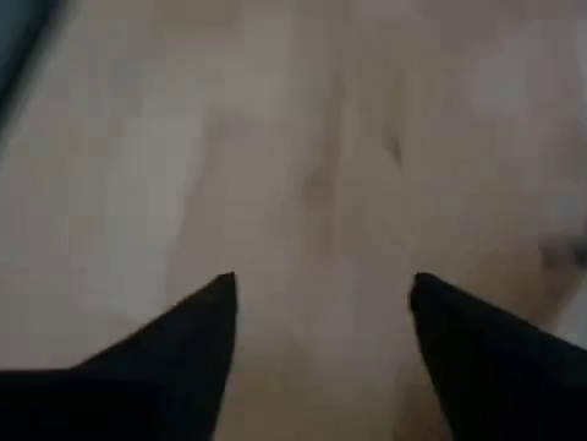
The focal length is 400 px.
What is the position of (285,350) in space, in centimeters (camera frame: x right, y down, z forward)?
(-0.4, 6.7, 20.4)

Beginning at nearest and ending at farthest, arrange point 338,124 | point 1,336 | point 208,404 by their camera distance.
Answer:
point 208,404 → point 1,336 → point 338,124

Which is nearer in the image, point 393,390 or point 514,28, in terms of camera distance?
point 393,390

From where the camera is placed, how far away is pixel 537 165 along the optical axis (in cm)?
25.8

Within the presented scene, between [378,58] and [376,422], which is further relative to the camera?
[378,58]

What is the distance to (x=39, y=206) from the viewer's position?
0.220m

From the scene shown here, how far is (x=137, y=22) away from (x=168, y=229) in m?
0.156

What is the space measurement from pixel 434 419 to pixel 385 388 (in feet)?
0.091

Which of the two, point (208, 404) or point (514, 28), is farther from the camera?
point (514, 28)

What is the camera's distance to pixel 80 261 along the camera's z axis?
0.211 metres

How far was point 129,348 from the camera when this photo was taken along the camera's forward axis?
0.063 meters

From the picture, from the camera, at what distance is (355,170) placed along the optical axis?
0.246 metres

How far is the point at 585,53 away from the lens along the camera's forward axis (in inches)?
11.76

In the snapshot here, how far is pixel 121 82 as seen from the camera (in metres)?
0.254

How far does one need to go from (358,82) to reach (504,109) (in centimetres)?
10.1

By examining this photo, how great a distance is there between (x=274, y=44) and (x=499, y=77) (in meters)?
0.161

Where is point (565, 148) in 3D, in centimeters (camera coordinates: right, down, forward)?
(18.0, -4.7, 26.5)

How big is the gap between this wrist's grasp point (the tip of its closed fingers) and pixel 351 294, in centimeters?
11.3

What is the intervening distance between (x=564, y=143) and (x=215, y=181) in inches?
9.08

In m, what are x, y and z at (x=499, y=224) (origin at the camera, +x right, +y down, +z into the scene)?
(0.124, 0.003, 0.241)

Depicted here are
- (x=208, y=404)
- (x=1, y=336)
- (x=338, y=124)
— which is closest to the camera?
(x=208, y=404)

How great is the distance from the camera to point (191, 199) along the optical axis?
230 mm

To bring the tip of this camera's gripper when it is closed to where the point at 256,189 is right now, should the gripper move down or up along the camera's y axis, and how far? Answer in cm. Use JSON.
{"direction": "up", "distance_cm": 3.8}

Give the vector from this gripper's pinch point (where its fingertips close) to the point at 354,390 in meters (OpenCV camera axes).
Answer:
(0.022, 0.066, 0.091)

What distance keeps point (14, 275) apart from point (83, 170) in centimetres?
6.7

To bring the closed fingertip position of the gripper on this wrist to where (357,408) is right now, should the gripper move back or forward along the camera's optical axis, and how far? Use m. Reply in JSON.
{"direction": "forward", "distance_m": 0.088}

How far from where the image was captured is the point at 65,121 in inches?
9.46
